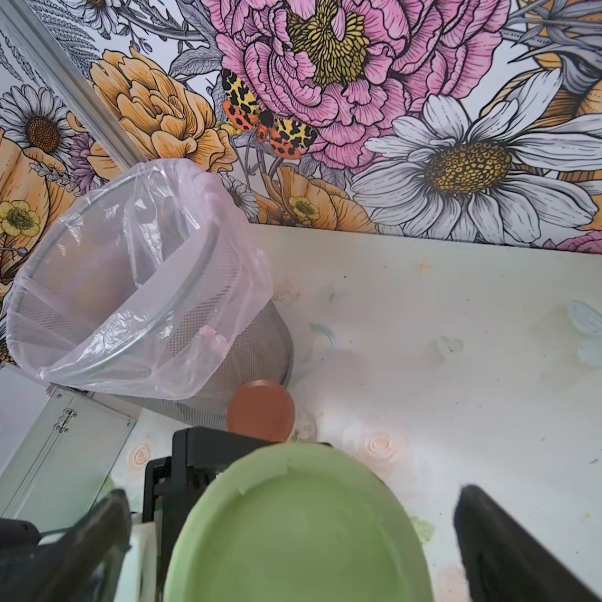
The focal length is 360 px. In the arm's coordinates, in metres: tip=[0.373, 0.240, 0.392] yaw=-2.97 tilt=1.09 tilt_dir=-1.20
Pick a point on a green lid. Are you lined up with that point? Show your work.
Green lid: pixel (296, 530)
Spot straight below the gripper: (321, 511)
Offset right in the picture ≈ -0.009 m
Offset up in the picture ≈ -0.006 m
Picture right, in the arm's axes = (cos(yaw), sin(yaw)) = (cos(-2.97), sin(-2.97)) = (-0.985, -0.171)
Picture up, in the arm's axes = (-sin(yaw), cos(yaw)) = (0.171, -0.985)
Move = offset right · picture right + offset up · picture up = -0.009 · (-0.985, -0.171) + (-0.006) · (0.171, -0.985) = (0.008, 0.007) m
Goal = tip + move = (0.373, 0.240) + (0.008, 0.007) = (0.381, 0.247) m
Distance to move = √(0.008² + 0.007²) = 0.011 m
Lined up (within 0.02 m)? 0.011 < 0.02, so yes
